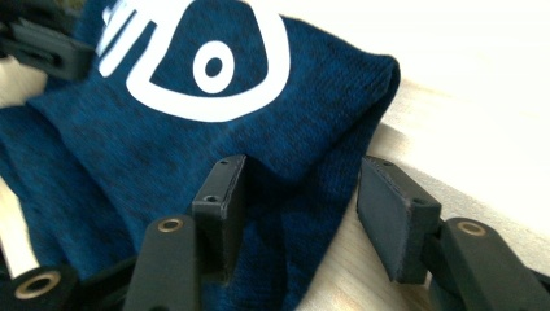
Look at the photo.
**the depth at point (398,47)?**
Roughly 129 mm.

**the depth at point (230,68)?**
Roughly 130 mm.

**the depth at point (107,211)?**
Roughly 145 mm.

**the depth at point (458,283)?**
Roughly 55 mm.

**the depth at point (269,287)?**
Roughly 94 mm.

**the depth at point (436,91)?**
Roughly 115 mm.

